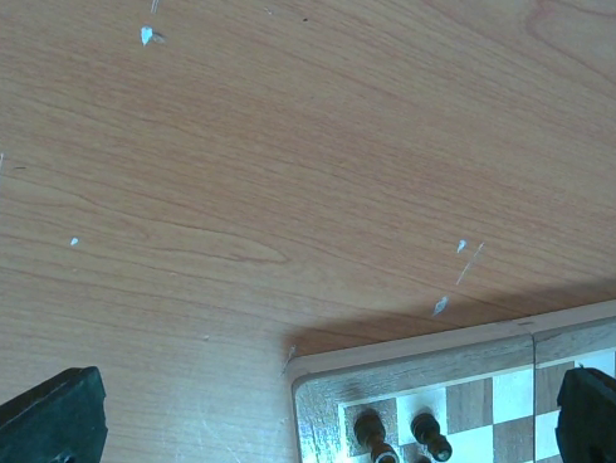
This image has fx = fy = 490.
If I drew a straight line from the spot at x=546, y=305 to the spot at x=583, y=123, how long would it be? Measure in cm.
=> 11.6 centimetres
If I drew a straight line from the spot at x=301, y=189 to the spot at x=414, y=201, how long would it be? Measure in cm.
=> 6.6 centimetres
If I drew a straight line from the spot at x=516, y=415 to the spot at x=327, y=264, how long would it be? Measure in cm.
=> 14.6 centimetres
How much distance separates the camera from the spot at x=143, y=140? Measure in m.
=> 0.246 metres
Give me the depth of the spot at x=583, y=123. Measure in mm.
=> 293 millimetres
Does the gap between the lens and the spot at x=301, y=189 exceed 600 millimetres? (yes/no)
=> no
